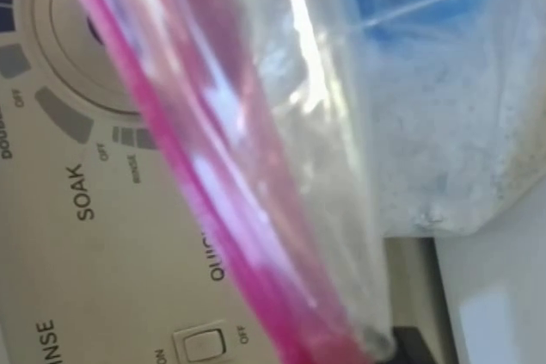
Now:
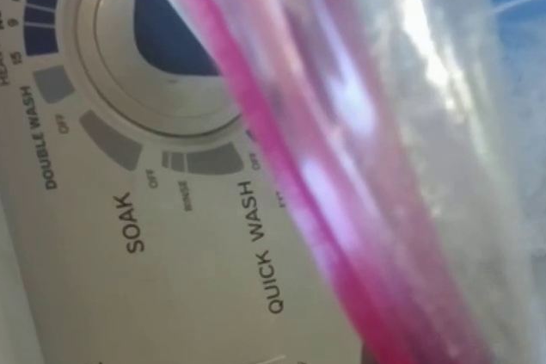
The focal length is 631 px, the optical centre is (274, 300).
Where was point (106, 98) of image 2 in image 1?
[60, 75]
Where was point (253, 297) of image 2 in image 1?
[195, 265]
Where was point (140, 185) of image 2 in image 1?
[91, 157]
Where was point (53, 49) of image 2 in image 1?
[11, 28]
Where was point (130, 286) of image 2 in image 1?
[80, 251]
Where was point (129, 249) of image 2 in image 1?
[79, 216]
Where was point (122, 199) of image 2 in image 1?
[74, 170]
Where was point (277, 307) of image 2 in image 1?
[218, 275]
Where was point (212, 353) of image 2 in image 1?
[157, 315]
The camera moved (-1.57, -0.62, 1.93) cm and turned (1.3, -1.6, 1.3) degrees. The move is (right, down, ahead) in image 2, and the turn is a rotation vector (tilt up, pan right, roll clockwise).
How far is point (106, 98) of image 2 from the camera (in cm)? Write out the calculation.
Same point in image 1: (60, 75)
Lens distortion: small
With the camera's turn undone = (60, 75) rotated by (-1.3, 1.6, -1.3) degrees = (76, 98)
Parallax in x = 76 - 106 = -30 px
Pixels from centre = 76 - 274 = -198 px
Depth = (focal length · move right - pixels from centre · move ahead) / parallax = (631 · (-1.57) - (-198) · 1.93) / (-30) = (-990.67 - (-382.14)) / (-30) = -608.53 / (-30) = 20.3 cm
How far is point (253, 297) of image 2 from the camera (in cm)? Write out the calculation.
Same point in image 1: (195, 265)
Lens distortion: small
With the camera's turn undone = (195, 265) rotated by (-1.3, 1.6, -1.3) degrees = (212, 281)
Parallax in x = 212 - 253 = -41 px
Pixels from centre = 212 - 274 = -62 px
Depth = (focal length · move right - pixels from centre · move ahead) / parallax = (631 · (-1.57) - (-62) · 1.93) / (-41) = (-990.67 - (-119.66)) / (-41) = -871.01 / (-41) = 21.2 cm
